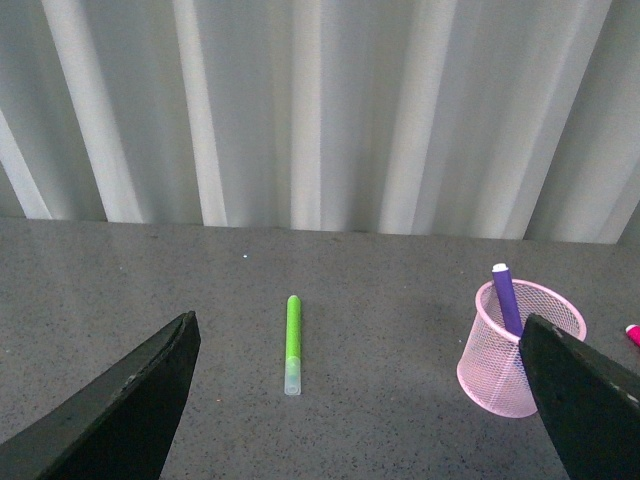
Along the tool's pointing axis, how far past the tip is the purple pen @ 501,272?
Along where the gripper points, the separation between its tips and the purple pen @ 501,272 is 23.2 centimeters.

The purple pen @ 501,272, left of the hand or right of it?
To center on the purple pen @ 501,272, the arm must translate right.

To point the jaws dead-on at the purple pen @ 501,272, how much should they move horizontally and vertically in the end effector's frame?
To line the gripper up with the purple pen @ 501,272 in its own frame, it should move 16.2 centimeters to the right and 13.8 centimeters down.

